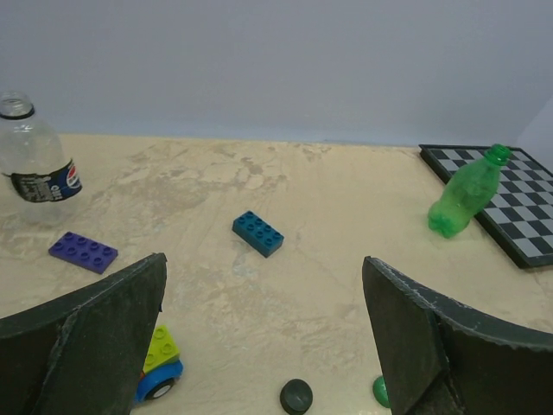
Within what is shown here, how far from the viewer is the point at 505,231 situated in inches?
22.00

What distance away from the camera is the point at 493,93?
73.8cm

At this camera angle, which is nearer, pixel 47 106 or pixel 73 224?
pixel 73 224

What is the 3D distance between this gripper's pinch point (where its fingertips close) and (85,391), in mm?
78

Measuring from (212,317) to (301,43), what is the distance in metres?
0.448

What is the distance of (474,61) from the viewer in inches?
26.18

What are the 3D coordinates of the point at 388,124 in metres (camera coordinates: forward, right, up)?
(0.721, 0.228, 0.185)

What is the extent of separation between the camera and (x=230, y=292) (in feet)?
1.275

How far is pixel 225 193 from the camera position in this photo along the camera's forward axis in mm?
505

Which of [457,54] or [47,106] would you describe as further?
[457,54]

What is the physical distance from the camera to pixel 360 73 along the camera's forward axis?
2.032 ft

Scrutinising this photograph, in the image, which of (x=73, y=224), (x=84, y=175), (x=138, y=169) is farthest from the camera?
(x=138, y=169)

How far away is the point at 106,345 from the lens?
98 millimetres

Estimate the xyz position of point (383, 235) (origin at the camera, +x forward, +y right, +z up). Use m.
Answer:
(0.515, 0.155, -0.039)

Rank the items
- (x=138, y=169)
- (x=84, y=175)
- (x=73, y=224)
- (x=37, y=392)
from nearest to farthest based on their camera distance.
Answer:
(x=37, y=392)
(x=73, y=224)
(x=84, y=175)
(x=138, y=169)

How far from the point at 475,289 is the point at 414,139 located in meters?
0.405

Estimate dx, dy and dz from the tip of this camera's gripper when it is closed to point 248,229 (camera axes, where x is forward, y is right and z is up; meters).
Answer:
(0.289, -0.035, -0.001)

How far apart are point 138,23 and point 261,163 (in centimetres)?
27.1

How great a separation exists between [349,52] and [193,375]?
1.796 ft

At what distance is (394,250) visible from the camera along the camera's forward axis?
1.629 feet

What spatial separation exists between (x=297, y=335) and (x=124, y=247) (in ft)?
0.744

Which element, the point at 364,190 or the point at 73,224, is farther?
the point at 364,190

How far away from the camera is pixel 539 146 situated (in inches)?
32.14

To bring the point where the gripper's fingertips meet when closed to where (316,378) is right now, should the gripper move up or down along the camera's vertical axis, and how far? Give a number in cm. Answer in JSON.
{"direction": "down", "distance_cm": 14.6}

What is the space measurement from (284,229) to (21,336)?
0.415 meters

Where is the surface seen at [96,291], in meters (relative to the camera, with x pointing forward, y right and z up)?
(0.101, -0.056, -0.025)

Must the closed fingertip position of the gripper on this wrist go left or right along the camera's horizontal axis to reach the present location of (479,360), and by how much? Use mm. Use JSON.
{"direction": "right", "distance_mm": 46}
